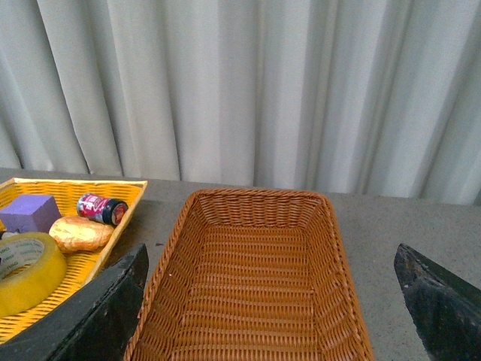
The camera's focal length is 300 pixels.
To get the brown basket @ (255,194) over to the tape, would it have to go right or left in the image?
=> Left.
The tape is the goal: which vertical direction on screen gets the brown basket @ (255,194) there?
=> Down.
